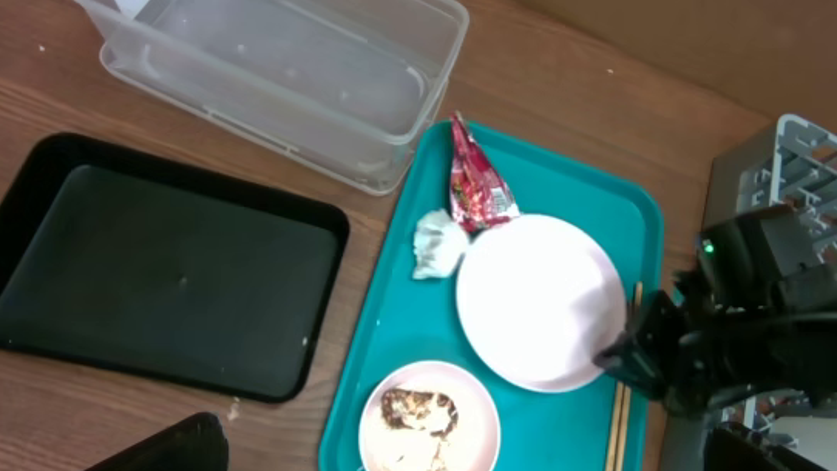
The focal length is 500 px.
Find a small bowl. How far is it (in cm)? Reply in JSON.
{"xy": [426, 376], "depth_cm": 46.6}
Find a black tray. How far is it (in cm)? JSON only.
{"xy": [155, 264], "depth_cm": 44.6}
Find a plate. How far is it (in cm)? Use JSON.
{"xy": [539, 291], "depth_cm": 53.7}
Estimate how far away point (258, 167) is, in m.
0.502
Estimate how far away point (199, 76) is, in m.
0.450
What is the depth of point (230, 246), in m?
0.469
